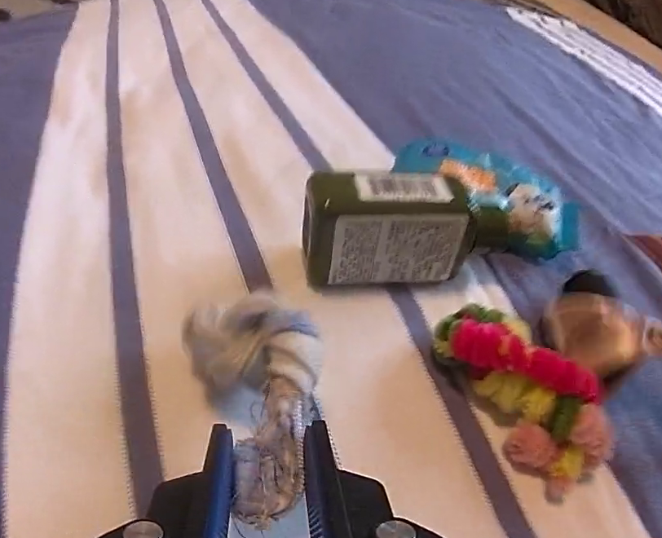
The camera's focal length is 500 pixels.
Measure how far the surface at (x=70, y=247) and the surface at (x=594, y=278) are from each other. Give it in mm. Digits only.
225
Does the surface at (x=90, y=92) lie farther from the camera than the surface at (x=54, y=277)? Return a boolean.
true
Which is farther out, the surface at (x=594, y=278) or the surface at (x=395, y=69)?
surface at (x=395, y=69)
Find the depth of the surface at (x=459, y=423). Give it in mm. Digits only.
160
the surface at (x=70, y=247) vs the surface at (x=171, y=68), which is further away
surface at (x=171, y=68)
